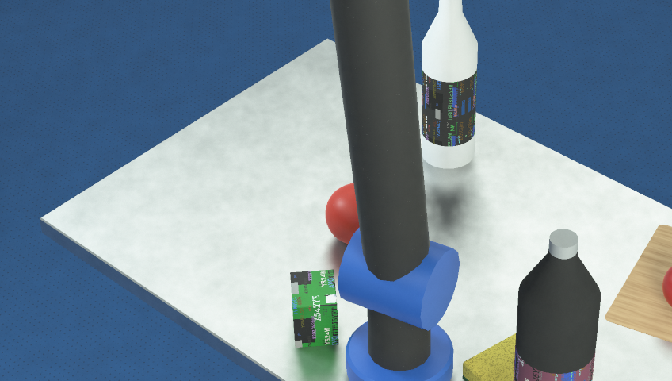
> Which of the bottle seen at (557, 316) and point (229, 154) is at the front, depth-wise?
bottle seen at (557, 316)
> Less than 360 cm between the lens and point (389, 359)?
yes
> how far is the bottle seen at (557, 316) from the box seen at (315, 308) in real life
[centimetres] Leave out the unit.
37
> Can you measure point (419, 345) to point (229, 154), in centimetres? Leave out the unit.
54
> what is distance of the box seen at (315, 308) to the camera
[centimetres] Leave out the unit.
194
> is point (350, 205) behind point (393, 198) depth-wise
yes
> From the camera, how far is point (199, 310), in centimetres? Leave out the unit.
204
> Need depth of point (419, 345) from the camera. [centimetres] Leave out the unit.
188
